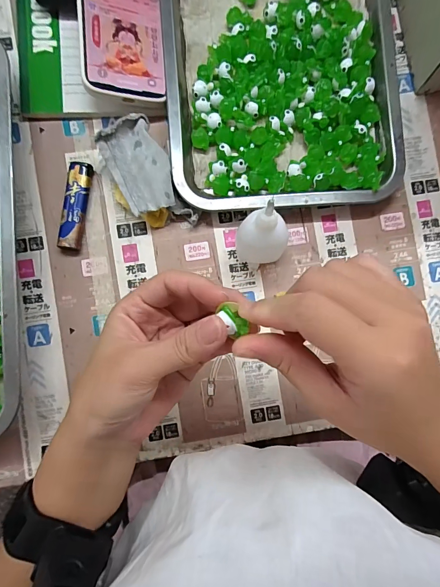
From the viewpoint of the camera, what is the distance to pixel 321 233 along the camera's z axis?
31.4cm

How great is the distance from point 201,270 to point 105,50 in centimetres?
20.6

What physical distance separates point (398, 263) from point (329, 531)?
24.9 centimetres

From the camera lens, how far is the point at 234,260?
1.023 feet

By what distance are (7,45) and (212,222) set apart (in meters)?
0.265

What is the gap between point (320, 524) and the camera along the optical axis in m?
0.150

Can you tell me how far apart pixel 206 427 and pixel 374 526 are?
16.9cm

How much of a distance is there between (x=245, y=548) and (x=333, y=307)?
0.116m

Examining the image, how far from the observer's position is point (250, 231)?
25.7cm

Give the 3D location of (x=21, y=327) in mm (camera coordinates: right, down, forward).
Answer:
(-177, 34, 305)

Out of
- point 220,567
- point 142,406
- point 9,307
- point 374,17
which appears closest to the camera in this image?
point 220,567

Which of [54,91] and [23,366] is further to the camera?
[54,91]

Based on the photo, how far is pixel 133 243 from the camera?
1.039ft

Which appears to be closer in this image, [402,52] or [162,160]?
[162,160]

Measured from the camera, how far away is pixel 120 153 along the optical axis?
0.998ft

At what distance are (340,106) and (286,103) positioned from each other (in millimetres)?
50

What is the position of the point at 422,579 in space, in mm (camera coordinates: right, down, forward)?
(84, 119, 119)

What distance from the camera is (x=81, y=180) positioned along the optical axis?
12.44 inches

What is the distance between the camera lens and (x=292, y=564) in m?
0.130

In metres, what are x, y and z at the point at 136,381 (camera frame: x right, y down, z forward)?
(-0.044, 0.049, 0.175)

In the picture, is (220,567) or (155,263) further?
(155,263)

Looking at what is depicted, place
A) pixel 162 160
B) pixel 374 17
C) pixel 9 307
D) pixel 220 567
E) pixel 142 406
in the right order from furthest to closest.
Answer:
pixel 374 17, pixel 162 160, pixel 9 307, pixel 142 406, pixel 220 567

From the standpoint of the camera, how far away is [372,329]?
12.9cm
